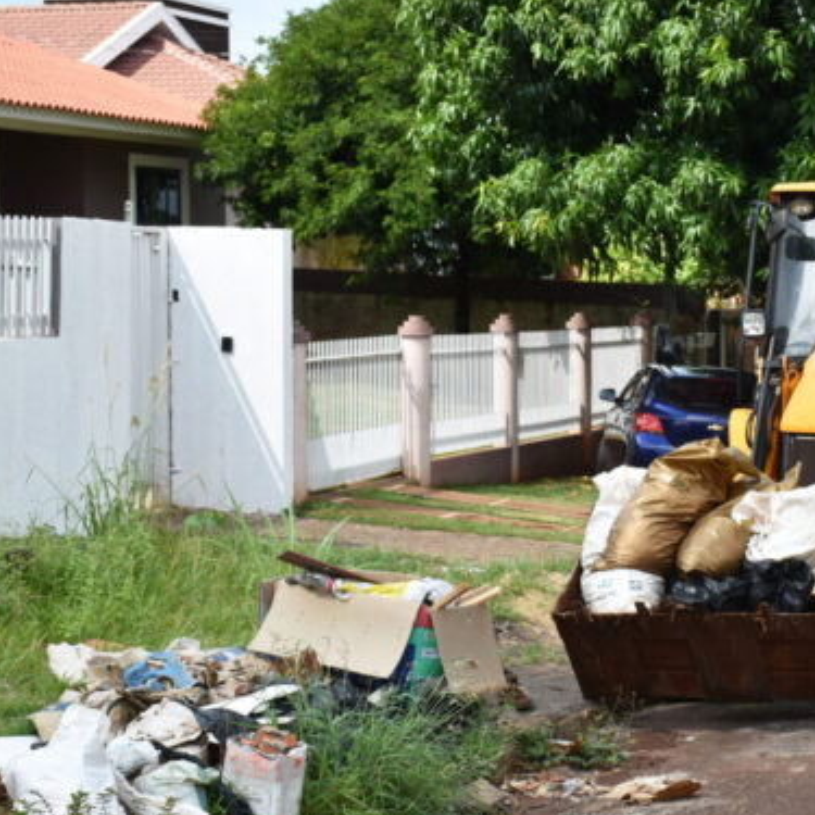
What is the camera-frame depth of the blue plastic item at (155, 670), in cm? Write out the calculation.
Opposite edges: (123, 680), (192, 674)
Actual span across the view ≈ 30.3 cm
Apparent span = √((192 − 123)² + (680 − 674)²) = 69 px
Focal length ≈ 1720 px
Distance from the camera = focal length × actual span ÷ apparent span = 1720 × 30.3 ÷ 69 = 755.3 cm
